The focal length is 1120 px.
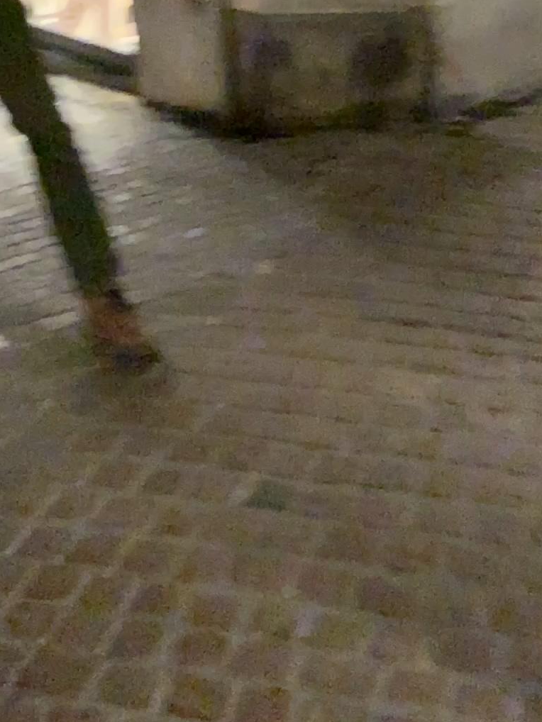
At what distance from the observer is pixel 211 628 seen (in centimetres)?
185

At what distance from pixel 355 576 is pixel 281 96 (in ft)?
8.33

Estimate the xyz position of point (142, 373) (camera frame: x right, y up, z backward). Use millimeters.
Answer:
(-297, -29, -2596)

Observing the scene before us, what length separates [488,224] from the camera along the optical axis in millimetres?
3223

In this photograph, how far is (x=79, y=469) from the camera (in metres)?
2.27

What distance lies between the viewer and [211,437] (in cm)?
234

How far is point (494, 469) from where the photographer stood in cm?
219

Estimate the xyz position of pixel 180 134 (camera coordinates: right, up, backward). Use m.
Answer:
(-0.35, 0.88, -4.32)

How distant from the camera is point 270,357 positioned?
2.62 m

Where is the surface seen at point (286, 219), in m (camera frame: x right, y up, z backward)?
(0.05, 0.43, -3.36)

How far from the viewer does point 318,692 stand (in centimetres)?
172

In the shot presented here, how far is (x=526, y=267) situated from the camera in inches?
117

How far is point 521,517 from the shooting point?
2.07m

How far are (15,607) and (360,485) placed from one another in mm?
684
